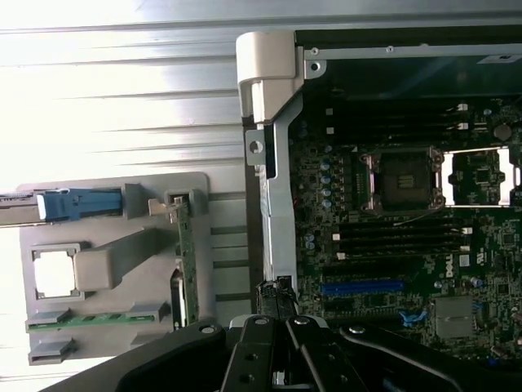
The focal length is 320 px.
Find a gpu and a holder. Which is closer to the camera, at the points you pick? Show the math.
Gpu: pixel (186, 261), depth ≈ 30.2 cm
Holder: pixel (133, 201), depth ≈ 34.6 cm
Compare the depths: 30.2 < 34.6
Answer: gpu
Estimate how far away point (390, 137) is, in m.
0.358
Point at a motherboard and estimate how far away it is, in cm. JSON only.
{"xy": [391, 245], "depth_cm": 36.0}
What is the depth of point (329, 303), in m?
0.364
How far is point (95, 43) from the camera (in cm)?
36.6
